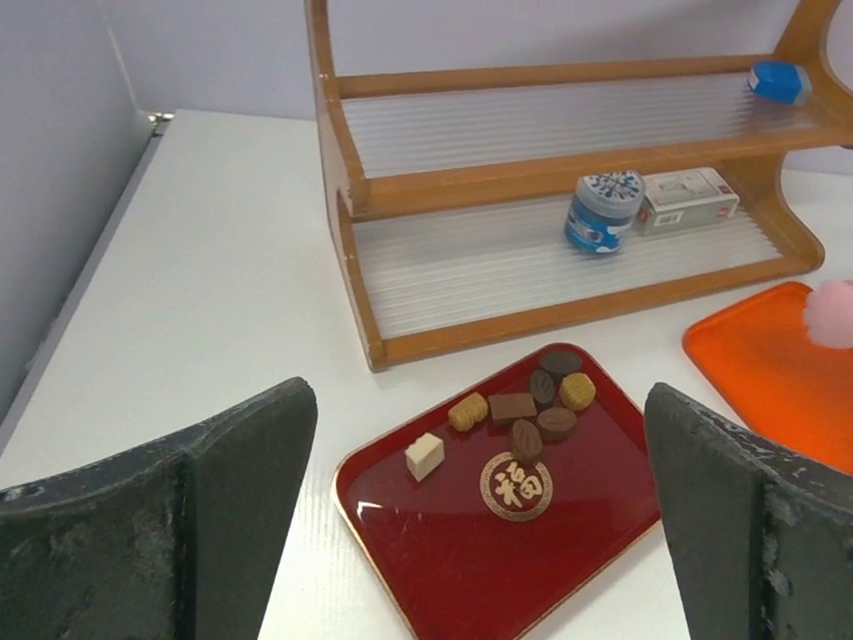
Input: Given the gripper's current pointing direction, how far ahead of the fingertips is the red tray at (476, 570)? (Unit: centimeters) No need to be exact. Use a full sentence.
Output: In the pointing direction, the distance still to close between the jaws and the red tray at (476, 570) is 4 cm.
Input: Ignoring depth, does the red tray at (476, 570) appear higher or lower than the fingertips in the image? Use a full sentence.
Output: In the image, the red tray at (476, 570) appears lower than the fingertips.
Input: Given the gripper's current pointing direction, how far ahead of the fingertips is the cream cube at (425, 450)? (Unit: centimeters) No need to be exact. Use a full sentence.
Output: In the pointing direction, the distance still to close between the jaws and the cream cube at (425, 450) is 11 cm.
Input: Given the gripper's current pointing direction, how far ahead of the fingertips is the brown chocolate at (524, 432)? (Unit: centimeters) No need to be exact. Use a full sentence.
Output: In the pointing direction, the distance still to close between the jaws and the brown chocolate at (524, 432) is 14 cm.
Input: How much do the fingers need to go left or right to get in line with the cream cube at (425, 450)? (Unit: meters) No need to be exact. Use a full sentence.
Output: Measured left/right from the fingertips, the cream cube at (425, 450) sits 0.05 m left.
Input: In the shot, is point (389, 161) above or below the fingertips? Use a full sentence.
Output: In the shot, point (389, 161) is above the fingertips.
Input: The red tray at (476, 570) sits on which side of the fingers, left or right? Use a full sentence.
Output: The red tray at (476, 570) is positioned to the gripper's left.
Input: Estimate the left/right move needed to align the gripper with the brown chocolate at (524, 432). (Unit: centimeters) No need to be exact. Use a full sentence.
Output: The off-center distance of the brown chocolate at (524, 432) from the gripper centerline is 2 cm right.
